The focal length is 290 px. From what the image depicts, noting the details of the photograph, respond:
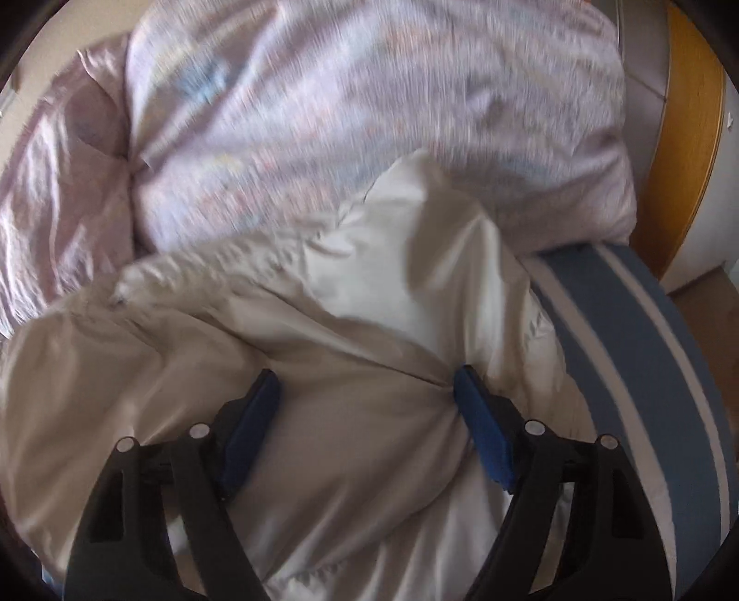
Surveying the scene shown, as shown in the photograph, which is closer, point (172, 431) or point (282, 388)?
point (172, 431)

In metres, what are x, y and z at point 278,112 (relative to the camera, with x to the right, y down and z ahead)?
(-0.063, -0.133, 0.159)

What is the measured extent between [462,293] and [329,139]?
4.76 inches

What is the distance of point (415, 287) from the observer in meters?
0.11

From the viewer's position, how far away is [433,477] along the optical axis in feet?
0.28

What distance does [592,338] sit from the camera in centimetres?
18.4

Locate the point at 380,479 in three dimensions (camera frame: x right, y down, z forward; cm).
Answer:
(0.4, 6.1, 8.4)

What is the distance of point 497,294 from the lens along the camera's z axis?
0.11m

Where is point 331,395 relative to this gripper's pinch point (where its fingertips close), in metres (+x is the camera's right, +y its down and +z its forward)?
(-0.015, 0.000, -0.024)

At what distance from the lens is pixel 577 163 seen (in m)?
0.17

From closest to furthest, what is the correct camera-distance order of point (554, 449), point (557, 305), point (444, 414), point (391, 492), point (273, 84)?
1. point (554, 449)
2. point (391, 492)
3. point (444, 414)
4. point (273, 84)
5. point (557, 305)

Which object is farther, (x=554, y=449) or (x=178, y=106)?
(x=178, y=106)

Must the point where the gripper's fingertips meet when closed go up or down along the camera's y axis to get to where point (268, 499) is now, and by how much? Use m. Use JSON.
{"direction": "down", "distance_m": 0.026}

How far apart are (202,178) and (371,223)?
0.470ft

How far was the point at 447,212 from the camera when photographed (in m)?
0.12

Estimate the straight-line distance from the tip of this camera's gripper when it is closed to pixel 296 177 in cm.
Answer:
13.1

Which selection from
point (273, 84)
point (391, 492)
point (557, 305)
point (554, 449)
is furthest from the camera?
point (557, 305)

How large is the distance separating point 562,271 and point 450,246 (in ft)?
0.65

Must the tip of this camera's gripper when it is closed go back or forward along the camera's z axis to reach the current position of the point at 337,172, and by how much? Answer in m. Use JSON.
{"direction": "forward", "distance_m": 0.036}

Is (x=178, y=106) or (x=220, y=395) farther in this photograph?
(x=178, y=106)

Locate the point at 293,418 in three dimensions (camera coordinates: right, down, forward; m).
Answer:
(-0.028, 0.043, 0.097)

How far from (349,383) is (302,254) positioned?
64 millimetres

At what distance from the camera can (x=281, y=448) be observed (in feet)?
0.28

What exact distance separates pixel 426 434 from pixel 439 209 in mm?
95

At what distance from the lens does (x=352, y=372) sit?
0.11 m

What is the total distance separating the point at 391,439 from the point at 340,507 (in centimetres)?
3.1

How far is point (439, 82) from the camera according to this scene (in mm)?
133
